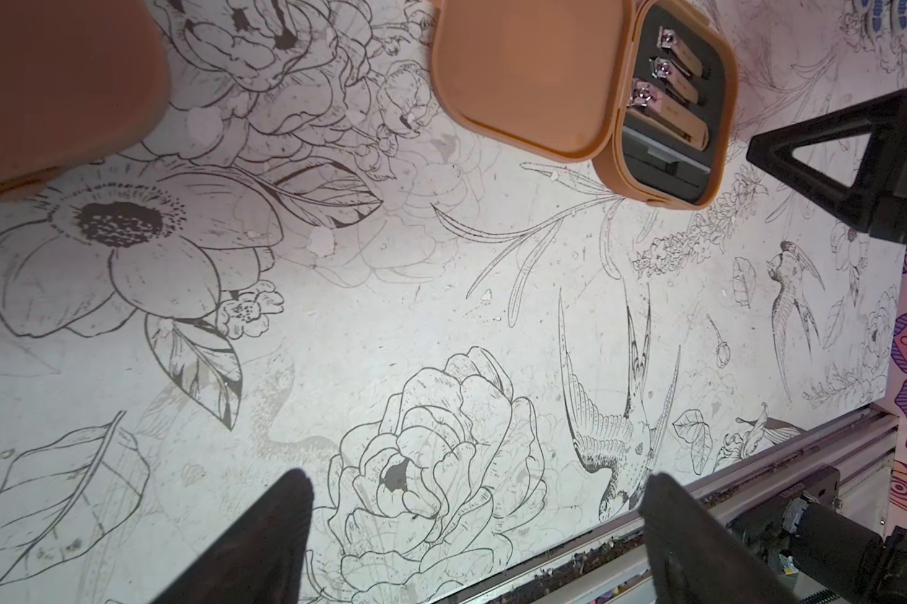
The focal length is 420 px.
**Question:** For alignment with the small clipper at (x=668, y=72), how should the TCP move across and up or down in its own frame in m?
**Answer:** 0.115 to the right, then 0.070 up

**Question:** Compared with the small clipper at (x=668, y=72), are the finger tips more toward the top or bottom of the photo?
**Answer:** Bottom.

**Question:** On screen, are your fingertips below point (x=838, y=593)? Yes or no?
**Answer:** No.

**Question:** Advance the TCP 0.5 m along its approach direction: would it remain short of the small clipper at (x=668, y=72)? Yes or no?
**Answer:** No.

